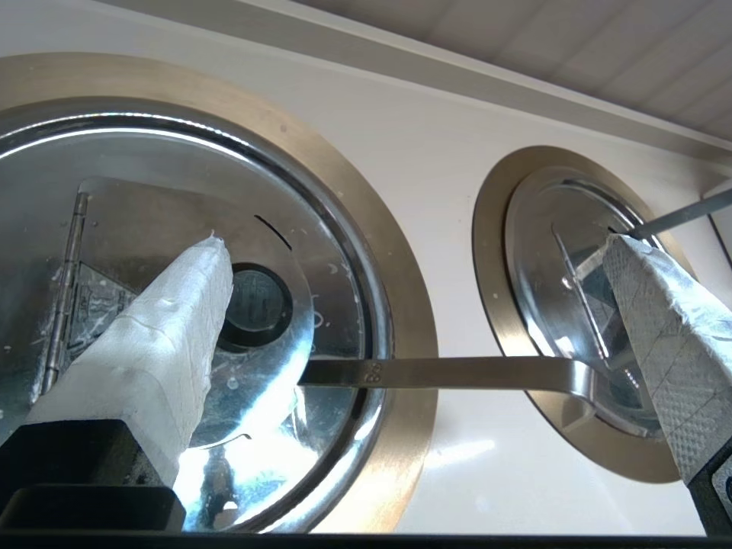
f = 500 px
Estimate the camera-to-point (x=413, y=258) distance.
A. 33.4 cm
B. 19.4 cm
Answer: A
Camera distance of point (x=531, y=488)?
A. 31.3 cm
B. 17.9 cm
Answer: A
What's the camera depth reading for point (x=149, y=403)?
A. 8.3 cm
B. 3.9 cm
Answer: A
